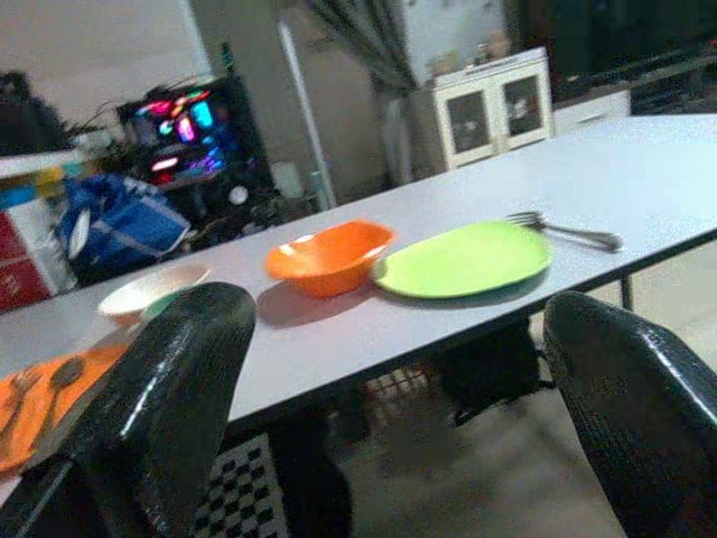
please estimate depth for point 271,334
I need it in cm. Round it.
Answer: The camera is 52 centimetres from point 271,334.
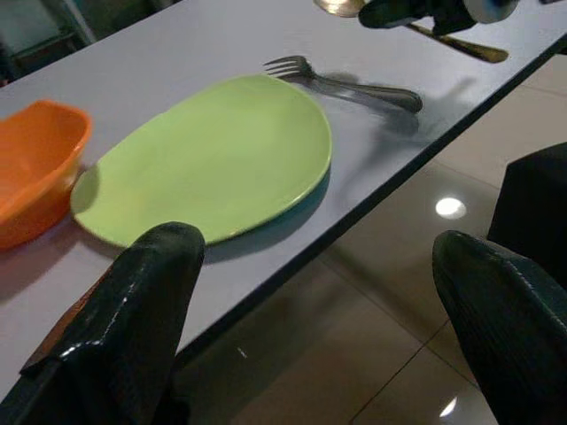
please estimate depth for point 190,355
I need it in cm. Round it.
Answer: The camera is 20 centimetres from point 190,355.
